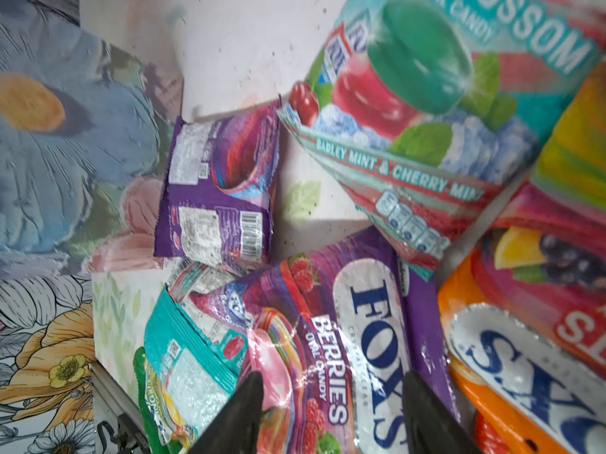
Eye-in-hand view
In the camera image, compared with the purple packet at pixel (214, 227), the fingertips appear lower.
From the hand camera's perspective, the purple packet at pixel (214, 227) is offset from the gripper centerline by 2 millimetres up.
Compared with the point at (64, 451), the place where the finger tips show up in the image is higher.
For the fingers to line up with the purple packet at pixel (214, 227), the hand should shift 94 millimetres to the left.
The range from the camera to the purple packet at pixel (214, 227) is 209 millimetres.
